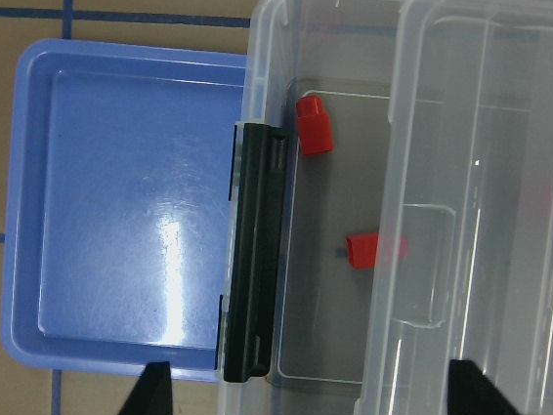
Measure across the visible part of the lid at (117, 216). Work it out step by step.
Real size ≈ 33.1 cm
Opposite edges: (104, 370), (132, 46)
Size in pixels = √((132 - 104)² + (370 - 46)²) = 325 px
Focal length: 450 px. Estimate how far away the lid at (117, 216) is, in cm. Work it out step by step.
Depth = focal length · real size / size in pixels = 450 · 33.1 / 325 = 45.8 cm
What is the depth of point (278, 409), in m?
0.489
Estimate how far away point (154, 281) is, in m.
0.481
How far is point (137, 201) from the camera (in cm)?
47.8
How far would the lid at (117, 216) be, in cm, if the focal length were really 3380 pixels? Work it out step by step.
Depth = focal length · real size / size in pixels = 3380 · 33.1 / 325 = 344.2 cm
